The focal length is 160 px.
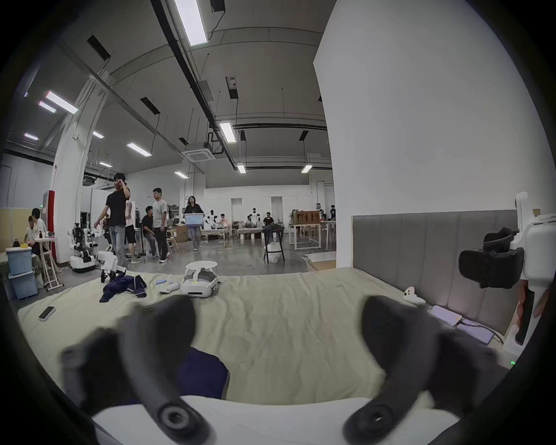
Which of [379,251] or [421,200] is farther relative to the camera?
[379,251]

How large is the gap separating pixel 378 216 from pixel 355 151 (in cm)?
60.4

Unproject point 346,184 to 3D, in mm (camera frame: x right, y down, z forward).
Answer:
(597, -337, 1341)

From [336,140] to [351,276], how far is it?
126.8 cm

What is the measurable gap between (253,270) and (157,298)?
7.414ft

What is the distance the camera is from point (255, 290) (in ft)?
2.688

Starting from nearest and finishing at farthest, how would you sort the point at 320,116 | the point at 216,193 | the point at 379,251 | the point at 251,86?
the point at 379,251, the point at 251,86, the point at 320,116, the point at 216,193

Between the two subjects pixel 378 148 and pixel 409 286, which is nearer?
pixel 409 286

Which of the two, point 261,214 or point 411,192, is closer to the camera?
point 411,192

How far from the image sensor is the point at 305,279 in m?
0.967

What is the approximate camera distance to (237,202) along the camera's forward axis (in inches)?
284.01

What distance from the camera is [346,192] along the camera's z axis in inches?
52.97

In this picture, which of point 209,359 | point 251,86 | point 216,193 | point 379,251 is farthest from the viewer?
point 216,193

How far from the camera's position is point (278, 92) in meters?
4.521

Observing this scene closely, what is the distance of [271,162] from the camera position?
795.7cm

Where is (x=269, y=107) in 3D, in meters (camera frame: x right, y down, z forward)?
(-0.329, -4.320, 5.147)

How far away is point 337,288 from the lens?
78.5cm

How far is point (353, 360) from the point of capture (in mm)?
300

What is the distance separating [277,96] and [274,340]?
6.442 m

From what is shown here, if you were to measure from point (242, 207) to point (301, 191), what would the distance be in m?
2.752

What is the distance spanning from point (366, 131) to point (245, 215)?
653.0 cm

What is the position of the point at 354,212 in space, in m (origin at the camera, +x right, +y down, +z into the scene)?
(0.612, -0.084, 1.242)

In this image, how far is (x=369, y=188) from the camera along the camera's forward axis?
100.5cm
